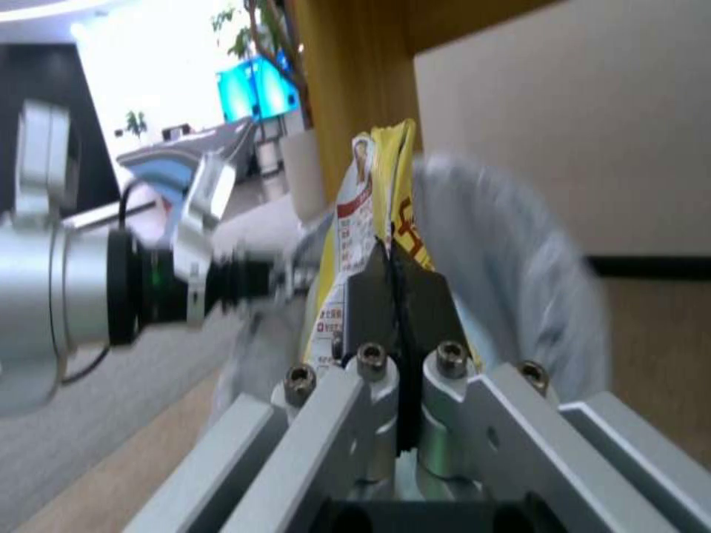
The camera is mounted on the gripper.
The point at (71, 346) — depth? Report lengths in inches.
Around 9.0 inches.
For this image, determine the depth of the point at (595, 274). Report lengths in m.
That's 0.969 meters.
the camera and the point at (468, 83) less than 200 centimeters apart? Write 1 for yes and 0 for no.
1
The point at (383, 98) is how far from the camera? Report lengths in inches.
Looks like 30.6 inches.
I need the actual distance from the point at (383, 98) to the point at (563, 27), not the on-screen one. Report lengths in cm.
roughly 49.5 centimeters
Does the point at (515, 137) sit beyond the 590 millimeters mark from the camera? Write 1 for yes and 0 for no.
1
